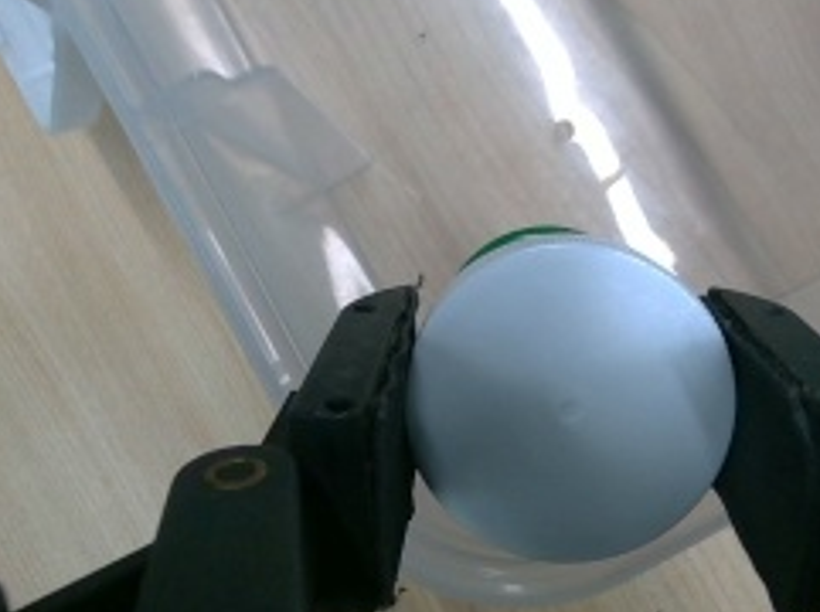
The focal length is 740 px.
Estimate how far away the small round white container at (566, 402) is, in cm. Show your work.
Real span ~ 3.8 cm
Edge pixels: (571, 236), (571, 562)
Span in pixels = 562 - 236 = 326 px
Distance = focal length * real span / span in pixels = 740 * 3.8 / 326 = 8.6 cm
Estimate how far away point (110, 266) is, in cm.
21.5
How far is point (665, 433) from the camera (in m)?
0.084
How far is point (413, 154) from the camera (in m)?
0.212
